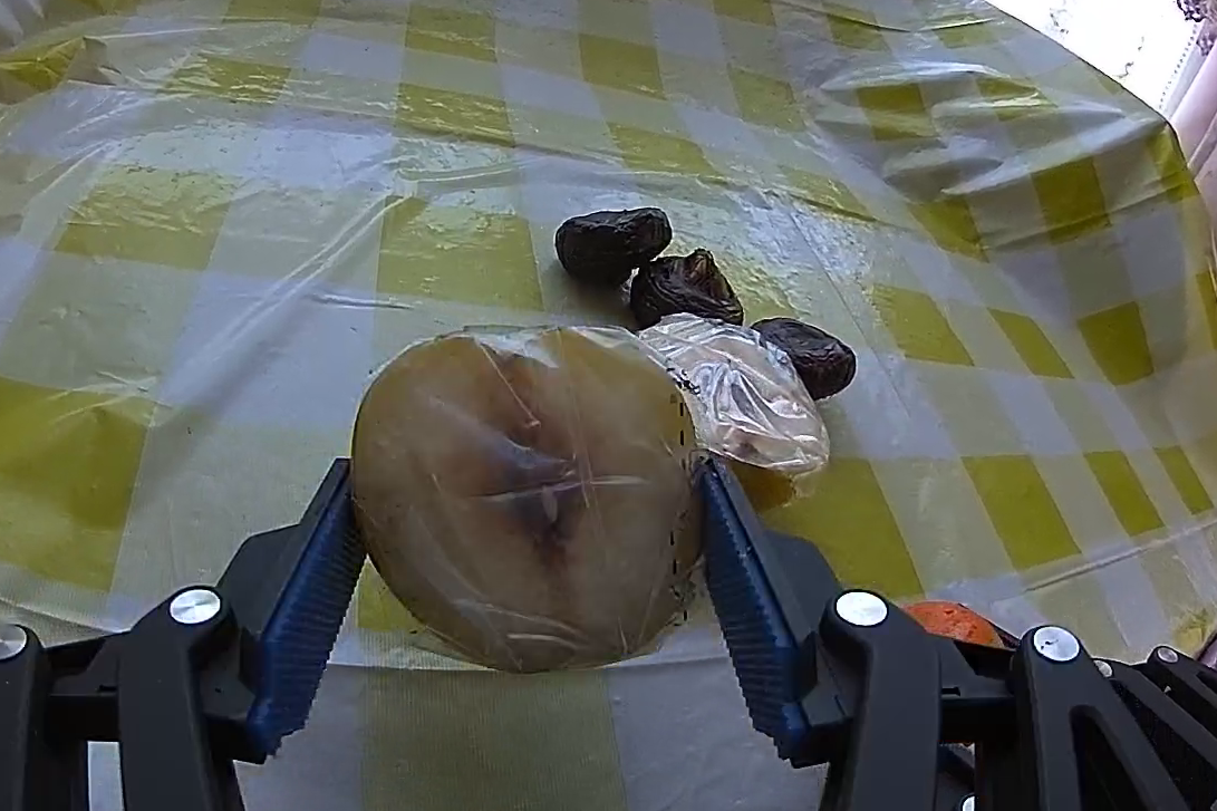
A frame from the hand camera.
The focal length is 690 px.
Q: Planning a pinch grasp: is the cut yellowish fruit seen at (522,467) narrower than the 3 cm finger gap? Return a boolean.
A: false
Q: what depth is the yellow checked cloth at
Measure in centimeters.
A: 24.7 cm
